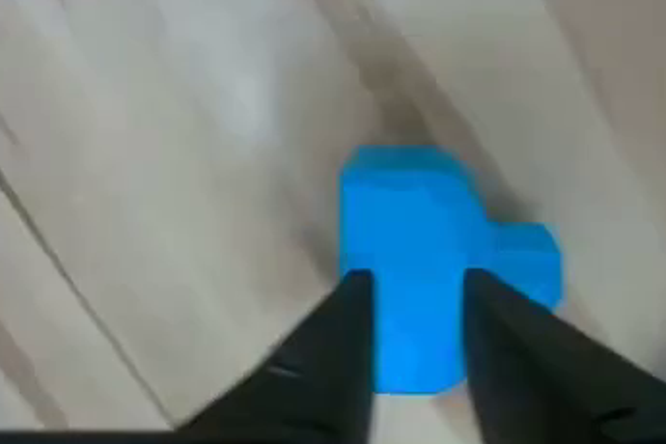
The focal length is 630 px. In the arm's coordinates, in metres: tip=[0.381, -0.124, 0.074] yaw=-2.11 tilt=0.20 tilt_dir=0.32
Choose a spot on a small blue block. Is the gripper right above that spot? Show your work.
Small blue block: at (410, 255)
Where the gripper would land: (442, 241)
Offset right in the picture: about -0.007 m
Offset up in the picture: about -0.003 m
Picture right, in the arm's axes = (cos(yaw), sin(yaw)) = (cos(-2.11), sin(-2.11)) = (-0.513, -0.858)
Picture up, in the arm's axes = (-sin(yaw), cos(yaw)) = (0.858, -0.513)
Move = offset right * picture right + offset up * picture up = -0.007 * (-0.513, -0.858) + (-0.003) * (0.858, -0.513) = (0.001, 0.008) m
Goal = tip + move = (0.381, -0.124) + (0.001, 0.008) = (0.382, -0.116) m
Distance to move = sqrt(0.001^2 + 0.008^2) = 0.008 m
Lined up (within 0.02 m)? 0.008 < 0.02, so yes
